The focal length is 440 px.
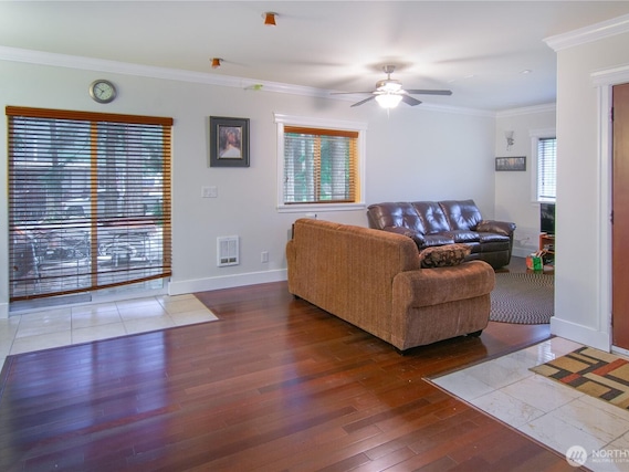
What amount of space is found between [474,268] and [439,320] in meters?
0.50

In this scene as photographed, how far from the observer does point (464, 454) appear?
203 cm

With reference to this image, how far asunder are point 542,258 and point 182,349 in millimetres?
5138

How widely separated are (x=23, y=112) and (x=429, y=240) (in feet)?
15.6

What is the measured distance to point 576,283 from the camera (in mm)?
3470

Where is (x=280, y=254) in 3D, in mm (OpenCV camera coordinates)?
(-444, 243, 5636)

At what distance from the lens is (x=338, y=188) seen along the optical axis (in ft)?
20.3

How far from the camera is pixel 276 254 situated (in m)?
5.61

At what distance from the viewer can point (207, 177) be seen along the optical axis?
5.05 metres

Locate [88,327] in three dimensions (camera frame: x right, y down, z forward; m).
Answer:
(-1.98, 0.81, 3.83)

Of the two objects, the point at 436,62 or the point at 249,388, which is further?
the point at 436,62

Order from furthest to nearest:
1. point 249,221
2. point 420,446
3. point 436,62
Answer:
1. point 249,221
2. point 436,62
3. point 420,446

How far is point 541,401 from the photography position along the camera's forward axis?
8.25ft

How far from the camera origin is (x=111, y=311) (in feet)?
14.2

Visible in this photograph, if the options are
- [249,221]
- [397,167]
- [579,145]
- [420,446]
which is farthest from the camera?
[397,167]

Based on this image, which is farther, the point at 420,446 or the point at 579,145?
the point at 579,145

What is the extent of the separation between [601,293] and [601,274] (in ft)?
0.47

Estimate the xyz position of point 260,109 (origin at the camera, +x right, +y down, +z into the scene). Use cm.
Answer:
(-67, -155, 535)

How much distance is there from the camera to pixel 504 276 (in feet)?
18.8

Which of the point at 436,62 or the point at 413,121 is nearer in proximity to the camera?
the point at 436,62

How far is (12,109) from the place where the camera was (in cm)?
402

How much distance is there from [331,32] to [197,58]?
149 cm

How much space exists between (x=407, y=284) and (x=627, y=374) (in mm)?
1532
